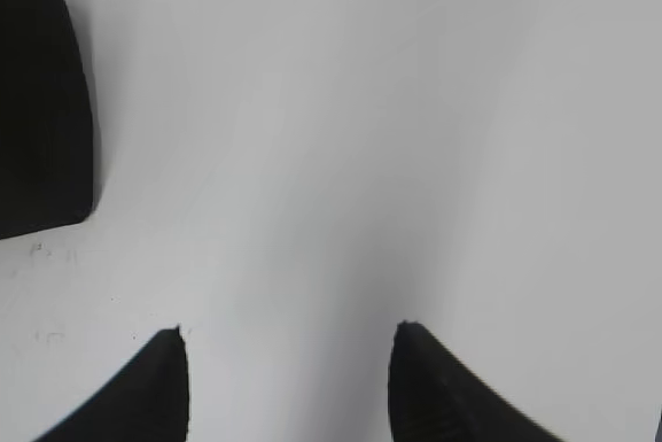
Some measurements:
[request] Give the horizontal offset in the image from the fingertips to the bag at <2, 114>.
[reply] Estimate: 14.4cm left.
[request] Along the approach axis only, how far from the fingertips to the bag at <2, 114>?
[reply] 19.8cm.
